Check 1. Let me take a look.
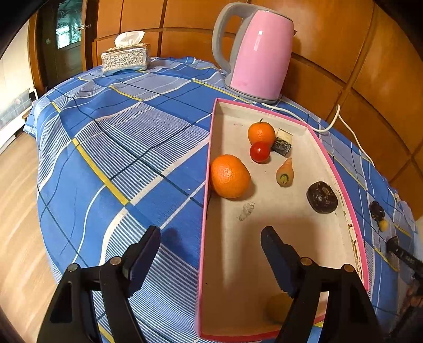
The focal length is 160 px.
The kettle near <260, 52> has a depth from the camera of 244 mm.
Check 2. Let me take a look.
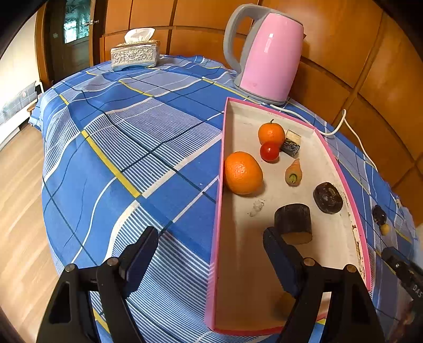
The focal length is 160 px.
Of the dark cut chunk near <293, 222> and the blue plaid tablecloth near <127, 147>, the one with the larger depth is the blue plaid tablecloth.
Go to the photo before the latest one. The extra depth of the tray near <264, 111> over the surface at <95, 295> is 155 mm.
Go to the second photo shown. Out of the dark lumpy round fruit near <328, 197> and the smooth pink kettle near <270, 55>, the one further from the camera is the smooth pink kettle.
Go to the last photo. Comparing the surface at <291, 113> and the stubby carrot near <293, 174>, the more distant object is the surface at <291, 113>.
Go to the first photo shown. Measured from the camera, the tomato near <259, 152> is 186 mm away.
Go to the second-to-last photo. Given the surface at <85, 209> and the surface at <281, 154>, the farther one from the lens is the surface at <281, 154>.
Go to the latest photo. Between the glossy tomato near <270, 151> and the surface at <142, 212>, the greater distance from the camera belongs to the glossy tomato near <270, 151>.
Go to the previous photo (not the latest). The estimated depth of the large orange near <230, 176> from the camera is 135 mm.
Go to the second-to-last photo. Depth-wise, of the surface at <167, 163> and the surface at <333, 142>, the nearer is the surface at <167, 163>.
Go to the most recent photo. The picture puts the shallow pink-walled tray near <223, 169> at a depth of 146 mm.
